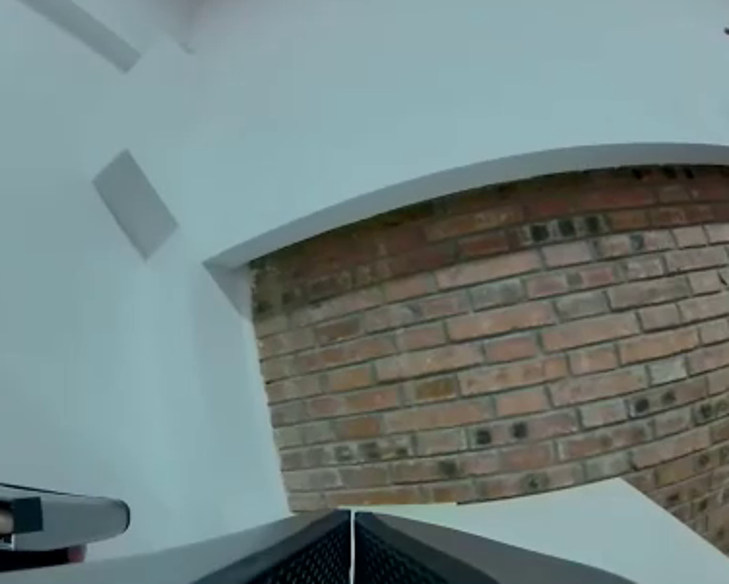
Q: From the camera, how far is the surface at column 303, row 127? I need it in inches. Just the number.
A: 25
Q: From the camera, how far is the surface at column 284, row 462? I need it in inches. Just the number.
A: 25
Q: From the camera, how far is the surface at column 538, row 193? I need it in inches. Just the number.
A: 24
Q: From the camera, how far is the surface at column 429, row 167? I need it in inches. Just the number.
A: 21
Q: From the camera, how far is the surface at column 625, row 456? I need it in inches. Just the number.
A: 17
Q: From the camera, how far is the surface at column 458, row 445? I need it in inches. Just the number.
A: 21
